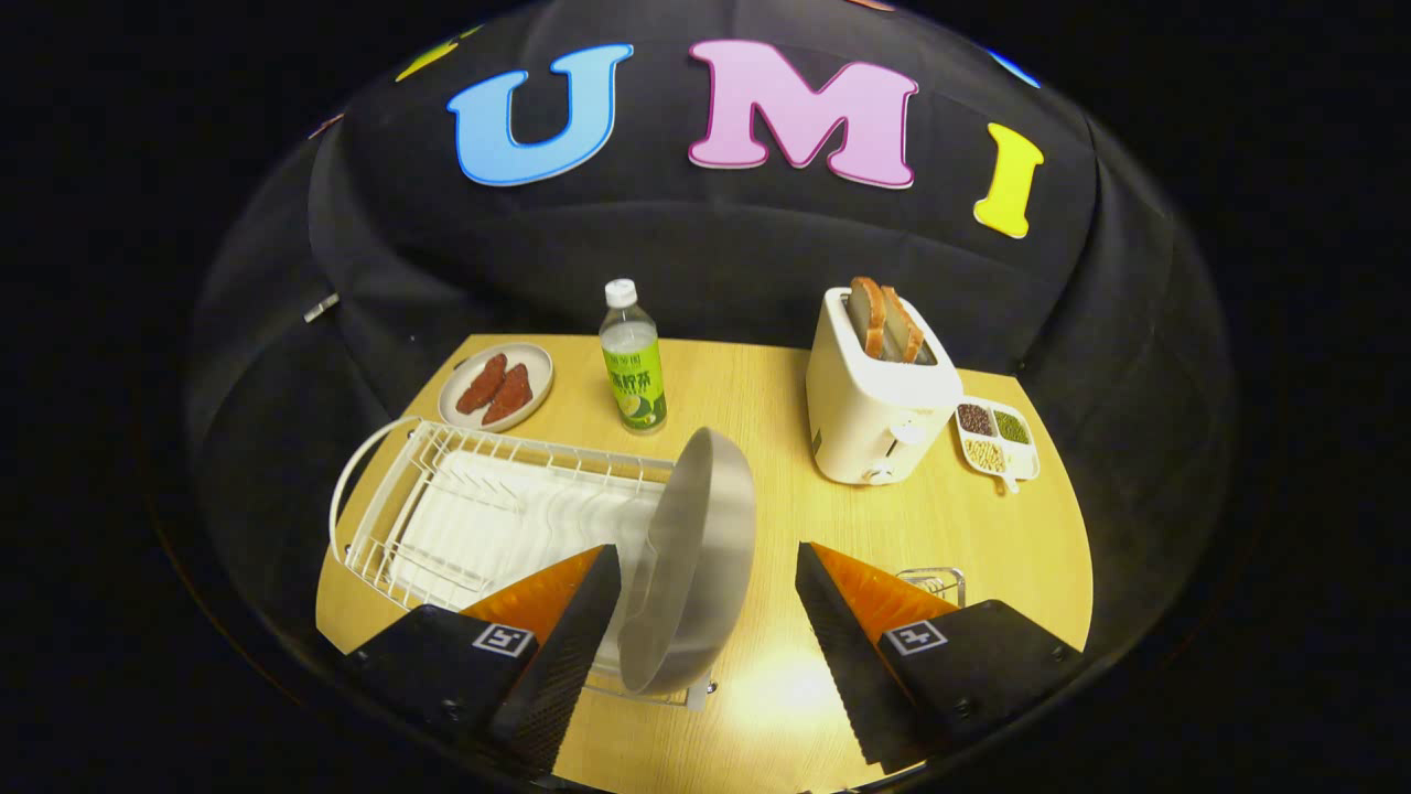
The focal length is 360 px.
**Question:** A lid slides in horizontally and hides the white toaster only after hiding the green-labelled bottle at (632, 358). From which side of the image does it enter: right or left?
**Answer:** Left

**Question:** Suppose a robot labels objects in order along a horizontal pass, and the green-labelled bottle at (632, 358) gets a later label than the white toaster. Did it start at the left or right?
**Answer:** Right

